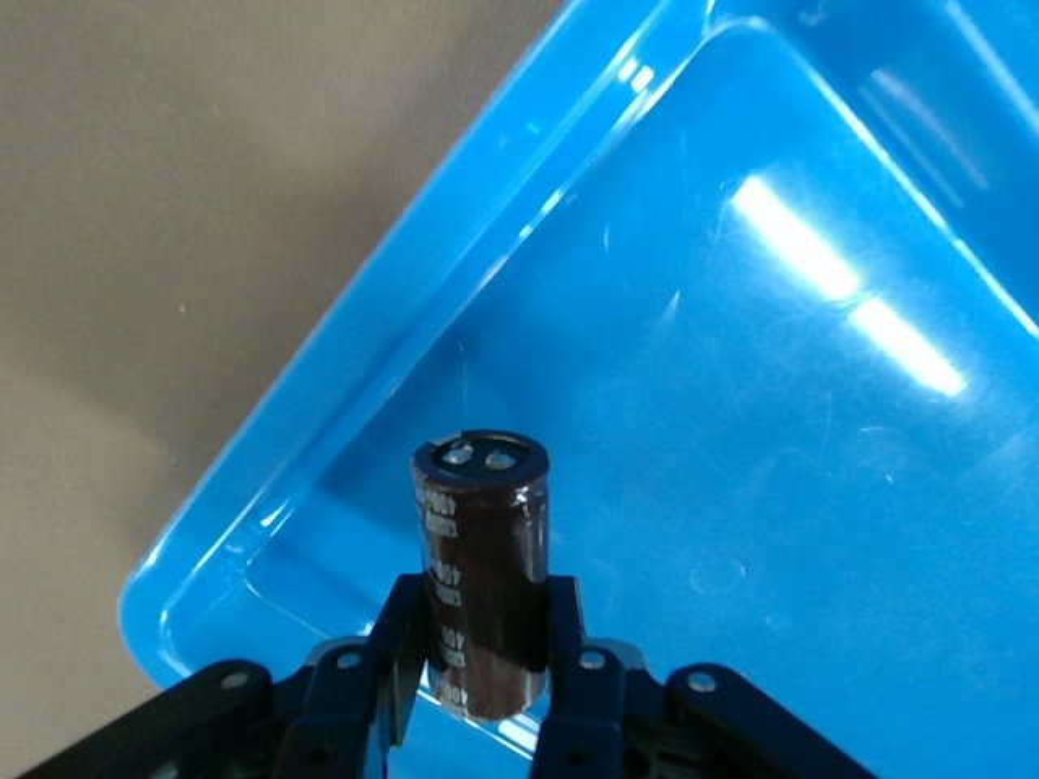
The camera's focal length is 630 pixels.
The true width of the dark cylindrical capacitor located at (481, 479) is 1.0 inches.
